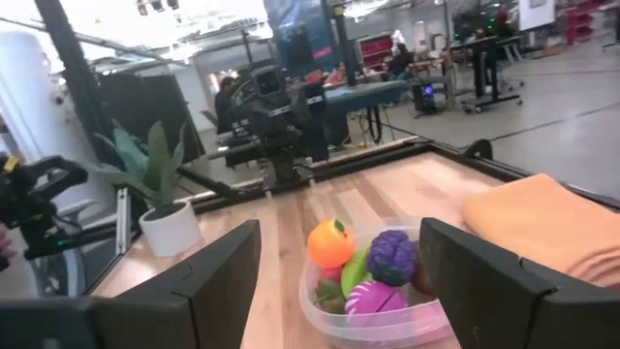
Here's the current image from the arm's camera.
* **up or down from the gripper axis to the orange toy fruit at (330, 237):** down
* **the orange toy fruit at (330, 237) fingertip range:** 10 inches
